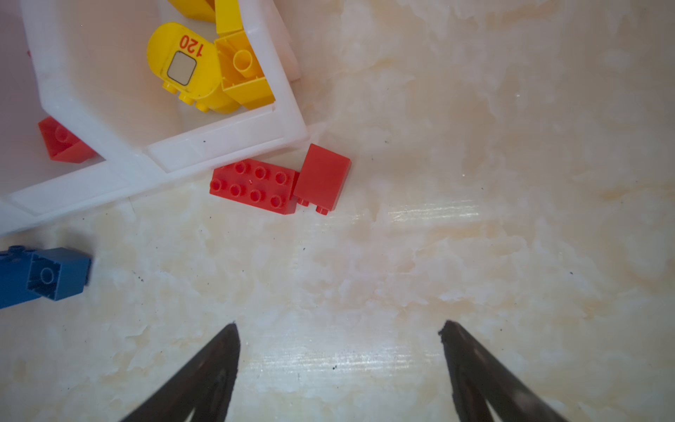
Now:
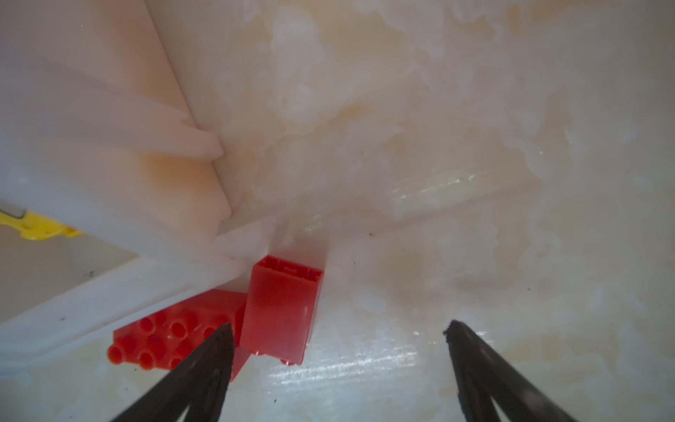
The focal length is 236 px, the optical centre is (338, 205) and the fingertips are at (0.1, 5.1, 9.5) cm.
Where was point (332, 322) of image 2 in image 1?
[352, 197]
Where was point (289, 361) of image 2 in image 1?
[324, 208]
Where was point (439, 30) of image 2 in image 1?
[445, 21]
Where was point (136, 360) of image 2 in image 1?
[228, 189]
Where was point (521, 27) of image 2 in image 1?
[495, 26]
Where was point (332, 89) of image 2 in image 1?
[375, 47]
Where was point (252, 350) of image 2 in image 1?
[300, 199]
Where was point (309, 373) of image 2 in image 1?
[333, 226]
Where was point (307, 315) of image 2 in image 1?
[340, 178]
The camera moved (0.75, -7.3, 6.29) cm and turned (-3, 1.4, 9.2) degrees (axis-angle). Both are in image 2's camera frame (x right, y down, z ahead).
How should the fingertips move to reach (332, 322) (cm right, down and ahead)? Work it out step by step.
Same point in image 1: (352, 197)
Lens distortion: small
With the camera's turn undone = (352, 197) rotated by (3, -1.4, -9.2) degrees = (344, 183)
Parallax in y = 183 - 322 = -139 px
Pixels from centre = 183 - 205 = -22 px
Depth = (focal length · move down - pixels from centre · move ahead) / parallax = (236 · (-7.3) - (-22) · 6.29) / (-139) = (-1722.8 - (-138.38)) / (-139) = -1584.42 / (-139) = 11.4 cm
Right of the camera ≈ -0.3 cm
Down from the camera ≈ 5.2 cm
Offset = (right, down, depth) - fingertips = (-0.3, 5.2, 11.4) - (0.1, 5.1, 9.5) = (-0.4, 0.1, 1.9) cm
Would closing now pinch that exact spot? no
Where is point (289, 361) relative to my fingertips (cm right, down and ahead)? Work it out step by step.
Same point in image 1: (324, 208)
Lens distortion: small
With the camera's turn undone = (324, 208) rotated by (3, -1.4, -9.2) degrees = (318, 198)
Parallax in y = 198 - 361 = -163 px
Pixels from centre = 198 - 205 = -7 px
Depth = (focal length · move down - pixels from centre · move ahead) / parallax = (236 · (-7.3) - (-7) · 6.29) / (-163) = (-1722.8 - (-44.03)) / (-163) = -1678.77 / (-163) = 10.3 cm
Right of the camera ≈ -2.1 cm
Down from the camera ≈ 6.3 cm
Offset = (right, down, depth) - fingertips = (-2.1, 6.3, 10.3) - (0.1, 5.1, 9.5) = (-2.2, 1.2, 0.8) cm
Would closing now pinch that exact spot? maybe
